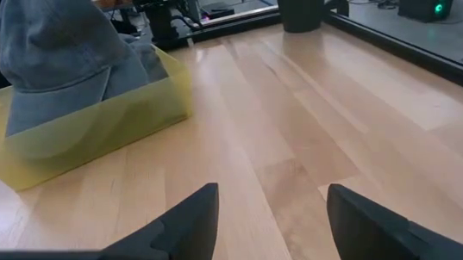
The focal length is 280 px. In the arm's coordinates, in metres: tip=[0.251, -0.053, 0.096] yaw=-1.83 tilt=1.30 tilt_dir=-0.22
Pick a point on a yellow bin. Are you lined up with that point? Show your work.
Yellow bin: pixel (28, 157)
Going straight down, the gripper lands: below the image
Error right in the image ≈ -0.267 m
Error up in the image ≈ 0.168 m
Image right, in the arm's axes = (cos(yaw), sin(yaw)) = (cos(-1.83), sin(-1.83)) = (-0.256, -0.967)
Image up, in the arm's axes = (-sin(yaw), cos(yaw)) = (0.967, -0.256)
Move = error right × image right + error up × image up = -0.267 × (-0.256, -0.967) + 0.168 × (0.967, -0.256) = (0.231, 0.215) m
Goal = tip + move = (0.251, -0.053) + (0.231, 0.215) = (0.482, 0.162) m
Distance to move = √(0.231² + 0.215²) = 0.316 m
Lined up (within 0.02 m)? 0.316 ≥ 0.02, so no
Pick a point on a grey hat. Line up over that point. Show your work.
Grey hat: pixel (70, 65)
Going straight down, the gripper lands: below the image
Error right in the image ≈ -0.223 m
Error up in the image ≈ 0.249 m
Image right, in the arm's axes = (cos(yaw), sin(yaw)) = (cos(-1.83), sin(-1.83)) = (-0.256, -0.967)
Image up, in the arm's axes = (-sin(yaw), cos(yaw)) = (0.967, -0.256)
Move = error right × image right + error up × image up = -0.223 × (-0.256, -0.967) + 0.249 × (0.967, -0.256) = (0.298, 0.152) m
Goal = tip + move = (0.251, -0.053) + (0.298, 0.152) = (0.549, 0.099) m
Distance to move = √(0.298² + 0.152²) = 0.335 m
Lined up before moving (within 0.02 m)? 0.335 ≥ 0.02, so no
